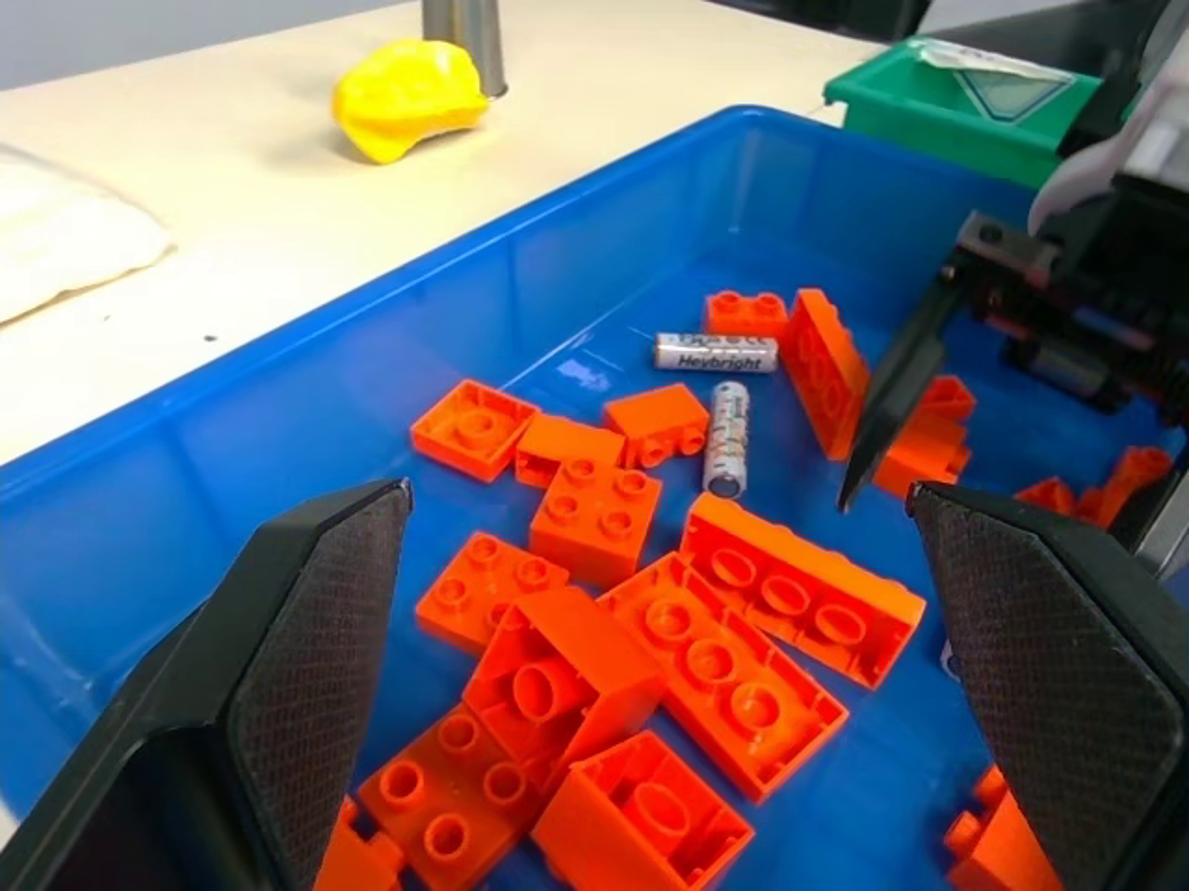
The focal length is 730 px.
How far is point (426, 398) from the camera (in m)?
0.23
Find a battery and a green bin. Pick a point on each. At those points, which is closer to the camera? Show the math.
Battery: pixel (679, 351), depth ≈ 26.9 cm
Green bin: pixel (911, 103), depth ≈ 31.3 cm
Comparison: 26.9 < 31.3
Answer: battery
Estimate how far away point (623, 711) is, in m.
0.16
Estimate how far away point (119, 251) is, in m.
0.31
